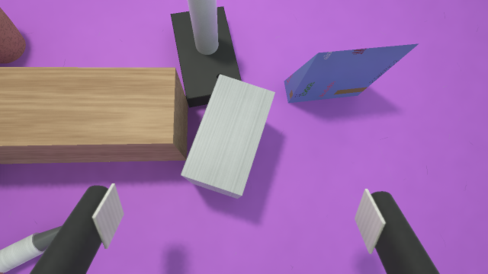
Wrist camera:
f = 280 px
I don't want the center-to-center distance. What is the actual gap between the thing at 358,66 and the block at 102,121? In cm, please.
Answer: 8 centimeters
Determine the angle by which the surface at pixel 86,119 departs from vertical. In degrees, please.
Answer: 90°
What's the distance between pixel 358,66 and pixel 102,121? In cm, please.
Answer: 16 centimeters
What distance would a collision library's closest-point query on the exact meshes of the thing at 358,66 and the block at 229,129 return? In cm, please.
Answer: 3 centimeters
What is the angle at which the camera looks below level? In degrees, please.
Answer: 75°
